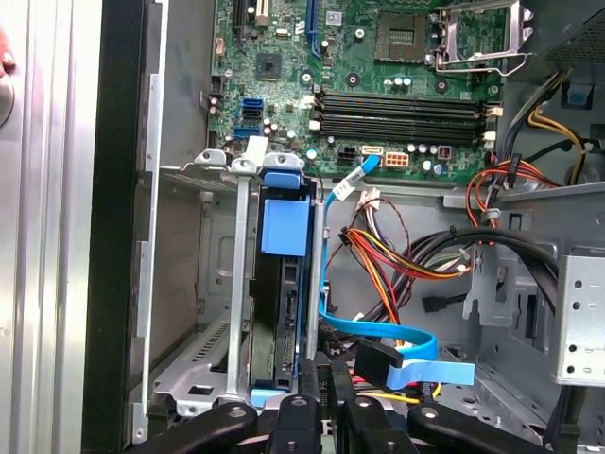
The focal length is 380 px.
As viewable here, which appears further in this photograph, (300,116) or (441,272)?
(300,116)

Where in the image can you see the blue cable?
[421,349]

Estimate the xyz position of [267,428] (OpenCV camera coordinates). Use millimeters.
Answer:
(-10, 56, 105)

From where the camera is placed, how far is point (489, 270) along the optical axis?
0.900 ft

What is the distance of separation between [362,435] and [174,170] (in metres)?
0.144

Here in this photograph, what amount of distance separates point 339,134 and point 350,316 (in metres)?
0.158

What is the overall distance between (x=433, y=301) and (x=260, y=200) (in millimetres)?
215

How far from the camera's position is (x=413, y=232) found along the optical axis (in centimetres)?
32.7

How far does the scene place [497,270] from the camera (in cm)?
27.4

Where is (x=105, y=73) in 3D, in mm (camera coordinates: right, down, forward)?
(-87, -70, 162)

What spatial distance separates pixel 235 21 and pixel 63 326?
31.5cm

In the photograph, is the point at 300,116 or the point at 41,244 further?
the point at 41,244

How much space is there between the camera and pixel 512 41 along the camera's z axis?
288 millimetres

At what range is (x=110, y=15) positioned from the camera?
162 mm

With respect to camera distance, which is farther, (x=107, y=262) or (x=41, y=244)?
(x=41, y=244)

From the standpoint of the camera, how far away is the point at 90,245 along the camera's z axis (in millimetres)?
165

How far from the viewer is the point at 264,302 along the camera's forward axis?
0.604ft

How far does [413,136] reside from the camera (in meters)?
0.309
